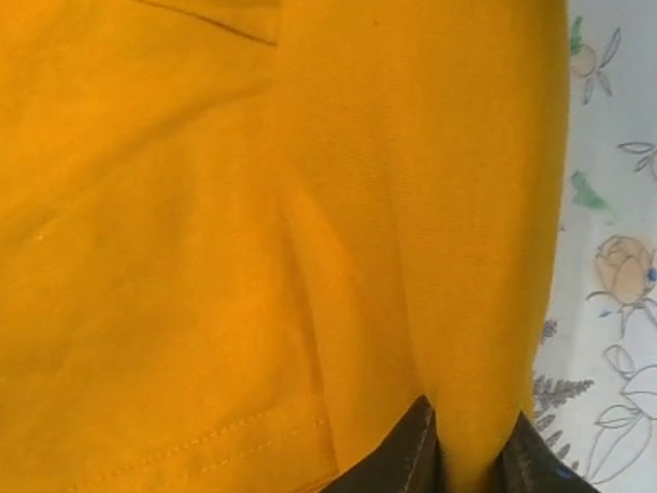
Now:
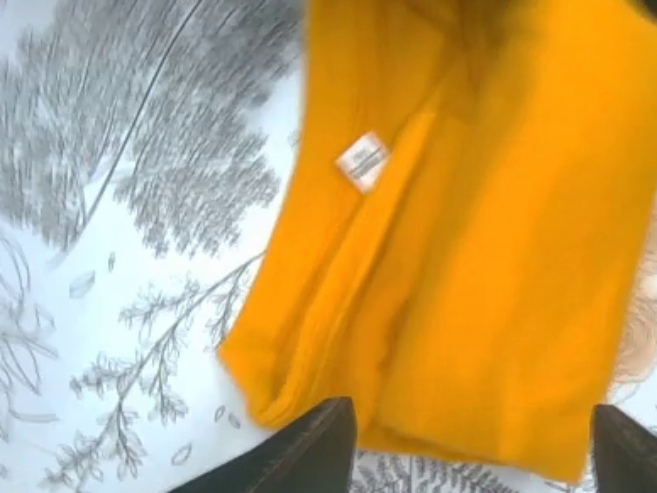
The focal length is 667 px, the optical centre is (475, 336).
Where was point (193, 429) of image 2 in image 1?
out of view
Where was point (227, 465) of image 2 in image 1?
on the gripper
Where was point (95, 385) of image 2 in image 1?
out of view
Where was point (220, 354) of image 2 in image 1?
out of view
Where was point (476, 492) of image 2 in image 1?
out of view
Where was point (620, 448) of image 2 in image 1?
on the gripper
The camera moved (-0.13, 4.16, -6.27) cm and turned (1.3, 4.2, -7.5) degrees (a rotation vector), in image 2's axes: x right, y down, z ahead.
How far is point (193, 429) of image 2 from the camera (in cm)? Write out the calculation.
Same point in image 1: out of view, so can't triangulate
Depth by eye: about 22.1 cm
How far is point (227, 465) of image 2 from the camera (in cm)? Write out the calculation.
Same point in image 1: it moves with the camera, so can't triangulate
Depth by eye: about 10.2 cm
